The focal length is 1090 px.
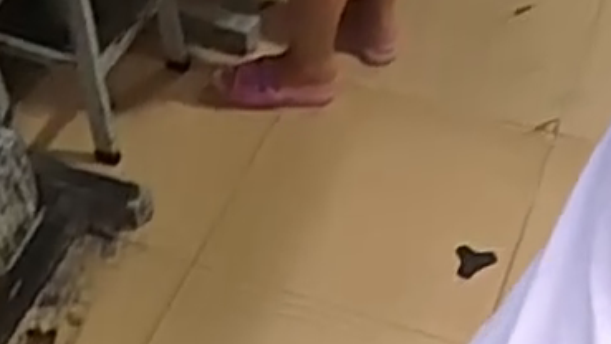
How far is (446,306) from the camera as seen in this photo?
1693 mm

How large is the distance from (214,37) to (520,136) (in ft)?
1.92

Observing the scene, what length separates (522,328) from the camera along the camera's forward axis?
29.9cm

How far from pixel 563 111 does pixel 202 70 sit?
67.0 cm

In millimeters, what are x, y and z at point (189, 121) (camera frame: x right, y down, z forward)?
(-213, -93, 2000)

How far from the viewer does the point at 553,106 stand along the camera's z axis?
6.572ft

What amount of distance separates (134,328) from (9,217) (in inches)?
10.78

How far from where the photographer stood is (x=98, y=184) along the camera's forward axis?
1.80 meters

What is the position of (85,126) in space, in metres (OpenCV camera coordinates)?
(-0.394, -0.081, 1.940)

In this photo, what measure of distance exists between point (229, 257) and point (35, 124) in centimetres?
45.0

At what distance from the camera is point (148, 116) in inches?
78.12

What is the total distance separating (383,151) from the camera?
193.9 centimetres

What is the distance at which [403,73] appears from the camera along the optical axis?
201.6cm

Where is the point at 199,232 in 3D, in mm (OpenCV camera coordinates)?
(-186, 106, 1906)

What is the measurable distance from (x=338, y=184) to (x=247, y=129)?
0.21 meters

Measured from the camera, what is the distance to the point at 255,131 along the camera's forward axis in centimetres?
201.0

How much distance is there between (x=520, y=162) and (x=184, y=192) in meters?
0.60

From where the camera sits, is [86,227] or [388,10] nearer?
[86,227]

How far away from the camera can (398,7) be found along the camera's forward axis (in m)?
2.08

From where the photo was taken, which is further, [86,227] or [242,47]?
[242,47]
